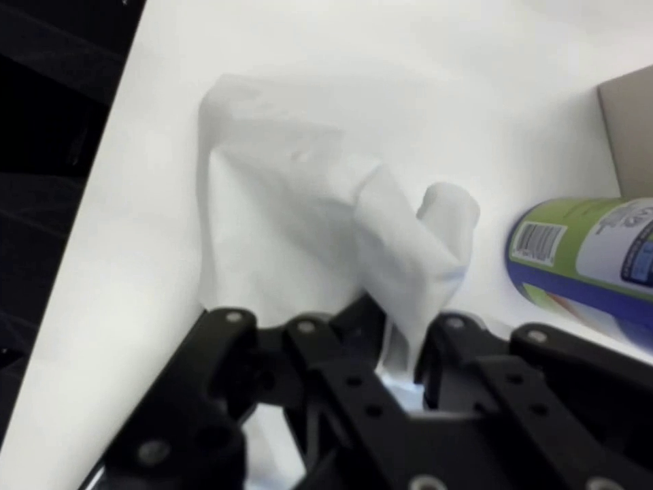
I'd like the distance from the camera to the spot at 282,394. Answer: About 5 in.
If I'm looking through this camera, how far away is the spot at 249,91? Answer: About 8 in.
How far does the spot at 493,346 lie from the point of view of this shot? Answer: About 5 in.
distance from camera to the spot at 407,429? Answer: About 3 in.
